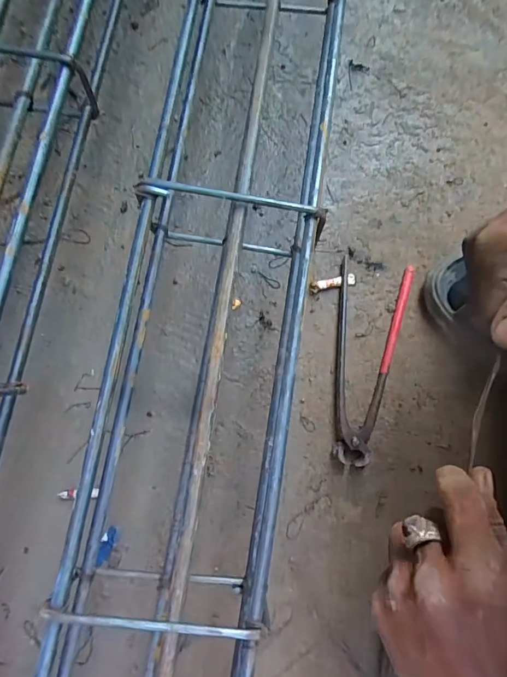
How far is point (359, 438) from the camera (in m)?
0.420
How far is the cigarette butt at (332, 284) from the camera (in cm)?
44.9
